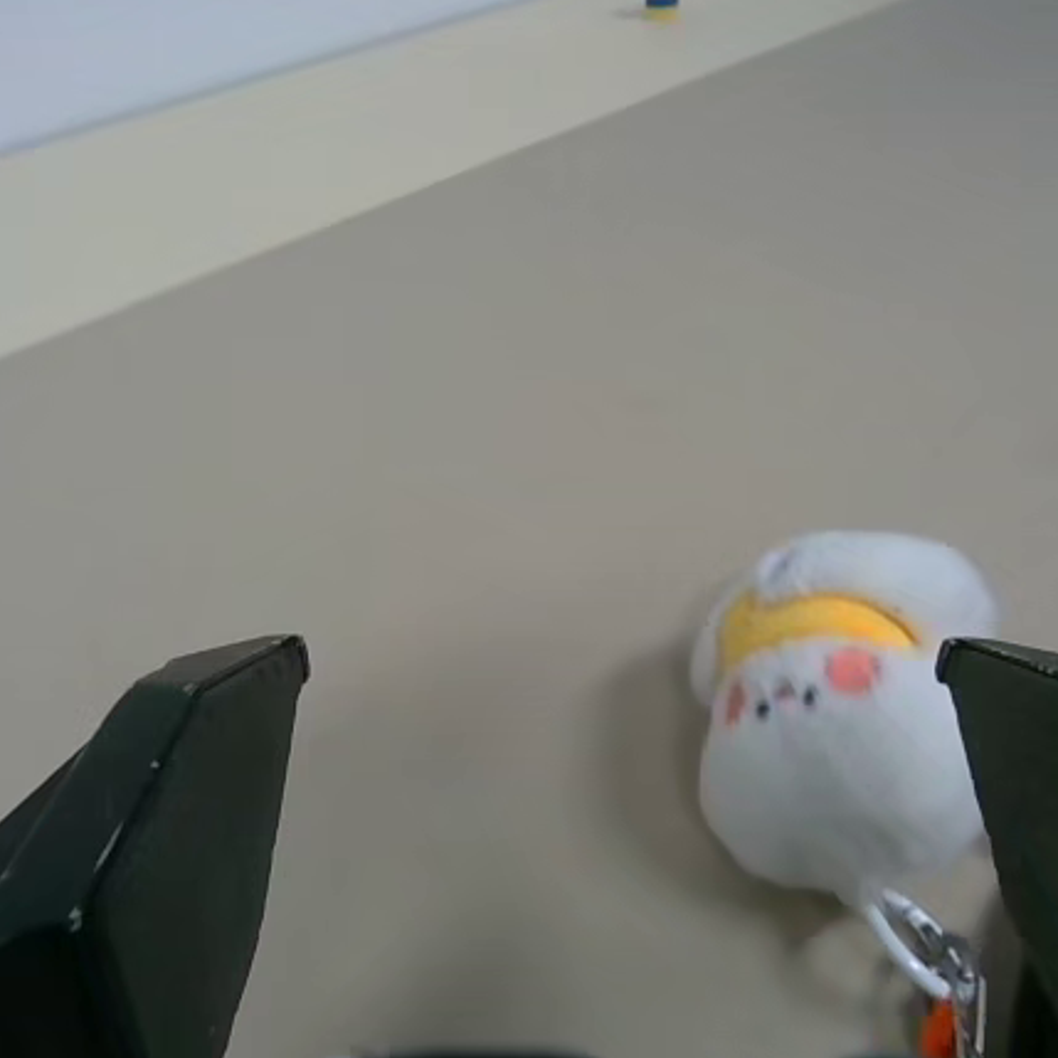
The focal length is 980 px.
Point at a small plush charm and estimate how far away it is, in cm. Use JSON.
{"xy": [834, 773], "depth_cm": 15.5}
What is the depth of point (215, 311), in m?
0.36
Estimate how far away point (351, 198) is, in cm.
41.8
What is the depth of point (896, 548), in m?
0.17
